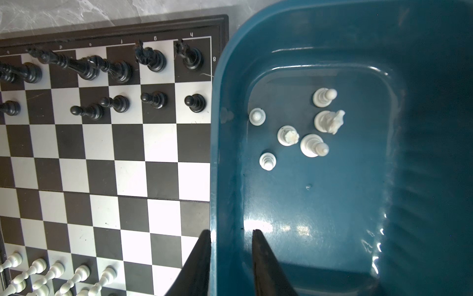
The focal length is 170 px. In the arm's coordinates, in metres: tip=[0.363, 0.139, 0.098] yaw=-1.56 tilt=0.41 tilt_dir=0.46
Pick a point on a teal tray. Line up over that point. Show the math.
Teal tray: at (422, 153)
Going straight down, the gripper lands at: (243, 187)
Offset right in the picture ~ 0.139 m
Offset up in the picture ~ 0.038 m
Picture right, in the arm's axes = (cos(yaw), sin(yaw)) = (cos(-1.56), sin(-1.56)) = (0.011, -1.000)
Picture up, in the arm's axes = (-sin(yaw), cos(yaw)) = (1.000, 0.011)
Move = offset right * picture right + offset up * picture up = 0.139 * (0.011, -1.000) + 0.038 * (1.000, 0.011) = (0.040, -0.139) m
Target = tip + move = (0.363, 0.139) + (0.040, -0.139) = (0.403, 0.000) m
Length of the move = sqrt(0.040**2 + (-0.139)**2) = 0.145 m
Already lined up (within 0.02 m)? 0.145 >= 0.02, so no
